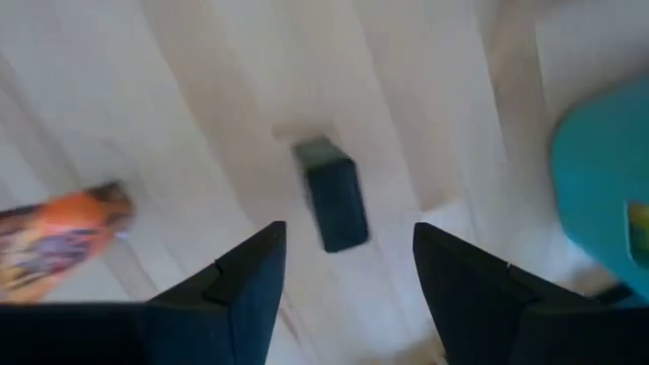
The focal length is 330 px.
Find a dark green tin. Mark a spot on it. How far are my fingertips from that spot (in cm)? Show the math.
Where the fingertips would meet: at (354, 236), depth ~ 10.9 cm
Dark green tin: at (332, 195), depth ~ 19.5 cm
Ahead = object depth - fingertip depth = 19.5 - 10.9 = 8.6 cm
Right of the fingertips ~ -0.5 cm
Down from the fingertips ~ -1.0 cm
Straight-line distance = sqrt(ahead**2 + right**2 + down**2) = sqrt(8.6**2 + (-0.5)**2 + (-1.0)**2) = 8.7 cm
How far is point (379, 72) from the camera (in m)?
0.263
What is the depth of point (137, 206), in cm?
25.8
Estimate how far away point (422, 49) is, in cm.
26.4
